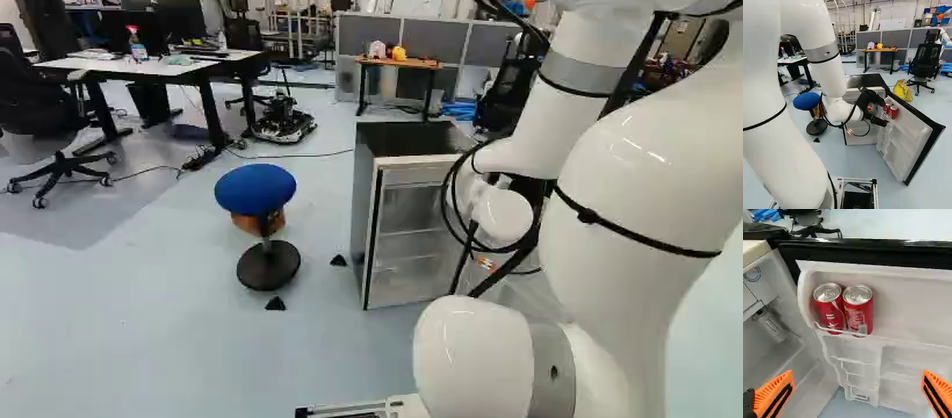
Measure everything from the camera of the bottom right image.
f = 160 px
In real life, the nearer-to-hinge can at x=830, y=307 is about 9 cm long.
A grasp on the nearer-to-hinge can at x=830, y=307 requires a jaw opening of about 5 cm.
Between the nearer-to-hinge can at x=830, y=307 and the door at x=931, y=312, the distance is 19 cm.
